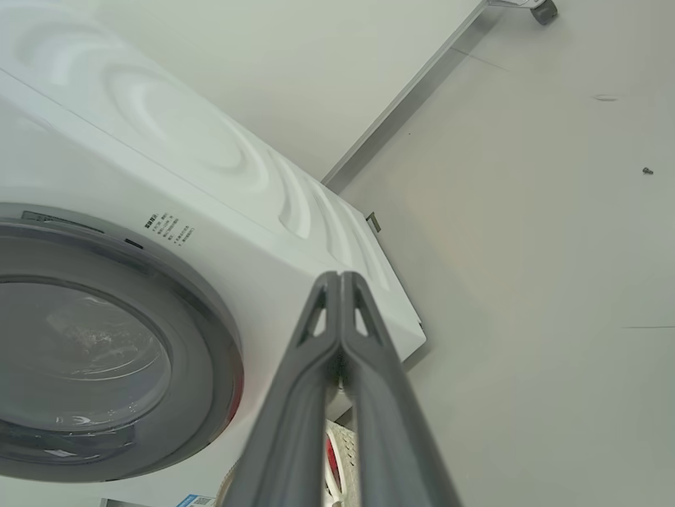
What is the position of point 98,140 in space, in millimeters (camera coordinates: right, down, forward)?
(-239, -113, 403)

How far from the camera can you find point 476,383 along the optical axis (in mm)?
557

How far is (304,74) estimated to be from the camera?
0.95m

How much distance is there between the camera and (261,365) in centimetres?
58.2

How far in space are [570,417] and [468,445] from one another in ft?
0.44

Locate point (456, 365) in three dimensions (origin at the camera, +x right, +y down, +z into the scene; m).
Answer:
(0.176, 0.167, 0.597)

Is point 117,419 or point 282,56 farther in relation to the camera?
point 282,56

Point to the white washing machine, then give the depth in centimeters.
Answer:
(46,141), 36.6 centimeters

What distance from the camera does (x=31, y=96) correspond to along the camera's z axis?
1.208ft

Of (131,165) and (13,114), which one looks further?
(131,165)

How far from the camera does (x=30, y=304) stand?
1.510 ft

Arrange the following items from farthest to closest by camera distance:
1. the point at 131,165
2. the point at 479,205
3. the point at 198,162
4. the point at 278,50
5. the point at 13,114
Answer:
1. the point at 278,50
2. the point at 479,205
3. the point at 198,162
4. the point at 131,165
5. the point at 13,114

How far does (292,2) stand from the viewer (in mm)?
864

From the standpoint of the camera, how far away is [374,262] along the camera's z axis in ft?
2.47

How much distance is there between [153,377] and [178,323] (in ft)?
0.52

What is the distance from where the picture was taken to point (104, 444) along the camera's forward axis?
0.56m

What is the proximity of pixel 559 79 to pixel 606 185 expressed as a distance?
0.895 ft

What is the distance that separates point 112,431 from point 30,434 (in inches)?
4.17

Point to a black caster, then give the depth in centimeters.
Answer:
(543, 11), 81.0 centimeters
